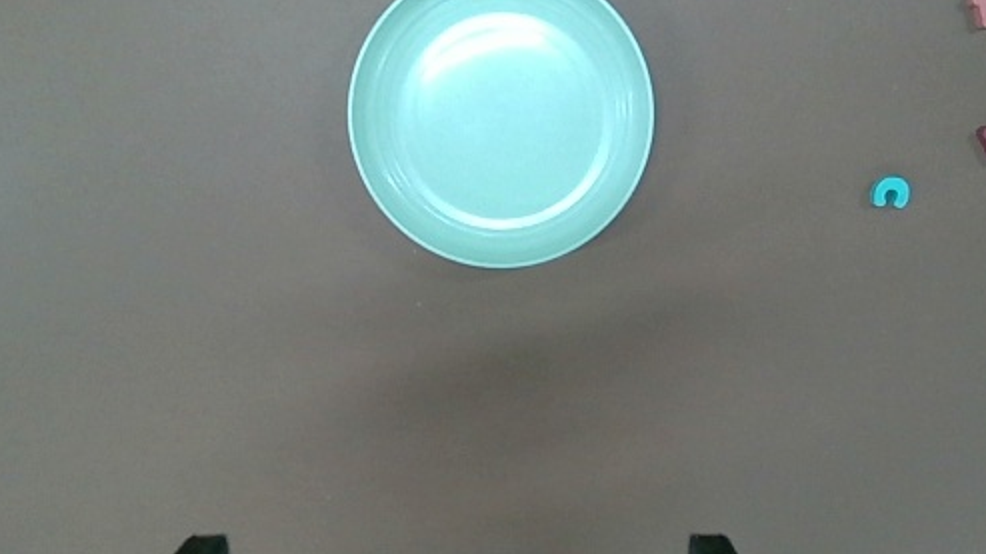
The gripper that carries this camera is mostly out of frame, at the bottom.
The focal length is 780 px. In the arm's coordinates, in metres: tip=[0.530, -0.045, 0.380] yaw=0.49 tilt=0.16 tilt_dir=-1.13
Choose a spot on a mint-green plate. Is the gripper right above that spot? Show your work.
Mint-green plate: at (501, 105)
Going straight down, the gripper lands at: (499, 215)
Error right in the image ≈ 0.002 m
Error up in the image ≈ 0.075 m
Image right, in the arm's axes = (cos(yaw), sin(yaw)) = (cos(0.49), sin(0.49)) = (0.882, 0.471)
Image up, in the arm's axes = (-sin(yaw), cos(yaw)) = (-0.471, 0.882)
Move = error right × image right + error up × image up = 0.002 × (0.882, 0.471) + 0.075 × (-0.471, 0.882) = (-0.034, 0.067) m
Target = tip + move = (0.530, -0.045) + (-0.034, 0.067) = (0.496, 0.022) m
Distance to move = √((-0.034)² + 0.067²) = 0.075 m
Lined up (within 0.02 m)? 0.075 ≥ 0.02, so no
